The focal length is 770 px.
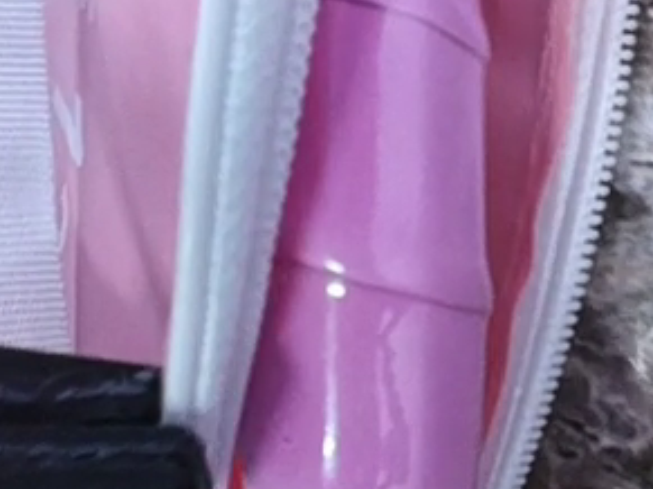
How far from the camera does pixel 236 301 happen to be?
0.06 m

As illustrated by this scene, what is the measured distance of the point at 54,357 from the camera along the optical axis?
0.208 ft

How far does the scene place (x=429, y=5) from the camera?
6.4 cm

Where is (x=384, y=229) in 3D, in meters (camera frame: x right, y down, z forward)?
(0.005, -0.001, 0.066)

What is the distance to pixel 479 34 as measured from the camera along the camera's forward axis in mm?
68

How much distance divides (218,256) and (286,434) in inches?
0.78

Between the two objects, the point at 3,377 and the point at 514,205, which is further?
the point at 514,205

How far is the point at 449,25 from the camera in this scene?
65 mm

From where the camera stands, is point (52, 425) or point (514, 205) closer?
point (52, 425)

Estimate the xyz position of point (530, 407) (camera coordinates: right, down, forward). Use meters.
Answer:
(0.026, 0.020, 0.093)

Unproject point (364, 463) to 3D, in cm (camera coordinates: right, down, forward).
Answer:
(0.3, 2.0, 6.9)

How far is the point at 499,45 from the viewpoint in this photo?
8.6 centimetres

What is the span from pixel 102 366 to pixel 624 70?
64 millimetres

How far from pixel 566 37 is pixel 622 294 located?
31 millimetres

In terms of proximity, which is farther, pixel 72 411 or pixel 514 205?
pixel 514 205

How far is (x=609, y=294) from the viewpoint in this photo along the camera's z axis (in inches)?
3.48

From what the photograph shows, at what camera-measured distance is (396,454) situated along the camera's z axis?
69mm

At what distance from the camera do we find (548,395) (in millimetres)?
93
